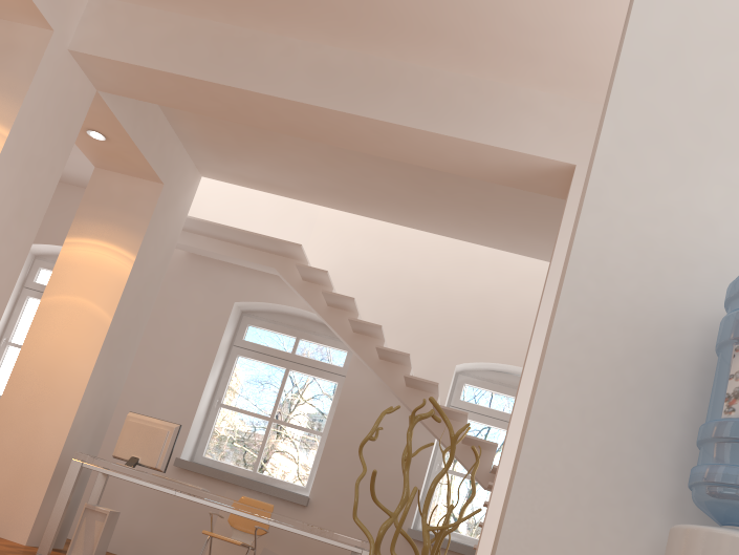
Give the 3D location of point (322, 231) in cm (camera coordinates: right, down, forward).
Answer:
(-48, -47, 946)

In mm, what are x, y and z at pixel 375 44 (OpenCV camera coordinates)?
(36, -1346, 5401)

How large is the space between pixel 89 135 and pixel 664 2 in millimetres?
5298

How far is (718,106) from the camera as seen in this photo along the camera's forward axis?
2.57 metres

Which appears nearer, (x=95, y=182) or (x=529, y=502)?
(x=529, y=502)

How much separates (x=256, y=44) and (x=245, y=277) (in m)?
4.06

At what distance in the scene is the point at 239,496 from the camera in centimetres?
869

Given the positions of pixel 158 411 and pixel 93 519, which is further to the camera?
pixel 158 411

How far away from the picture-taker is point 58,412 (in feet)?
23.3

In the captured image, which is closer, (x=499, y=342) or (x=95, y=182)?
(x=95, y=182)

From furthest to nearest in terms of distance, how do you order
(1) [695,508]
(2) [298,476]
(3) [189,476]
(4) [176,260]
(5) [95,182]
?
(2) [298,476]
(4) [176,260]
(3) [189,476]
(5) [95,182]
(1) [695,508]

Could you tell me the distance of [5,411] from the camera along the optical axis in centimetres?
714

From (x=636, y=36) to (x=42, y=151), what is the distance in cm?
413

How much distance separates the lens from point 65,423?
7.07 meters

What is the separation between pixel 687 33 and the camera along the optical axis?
2649 millimetres

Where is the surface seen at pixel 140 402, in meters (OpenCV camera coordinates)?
(-2.24, 1.22, 9.05)

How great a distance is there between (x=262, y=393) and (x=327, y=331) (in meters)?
2.04

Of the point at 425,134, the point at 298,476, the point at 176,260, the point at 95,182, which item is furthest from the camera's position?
the point at 298,476

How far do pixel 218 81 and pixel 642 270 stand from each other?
3.69 meters

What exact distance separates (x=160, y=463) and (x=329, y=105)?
122 inches

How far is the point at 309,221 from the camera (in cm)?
951

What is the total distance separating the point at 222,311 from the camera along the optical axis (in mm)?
9284

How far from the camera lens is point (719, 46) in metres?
2.63
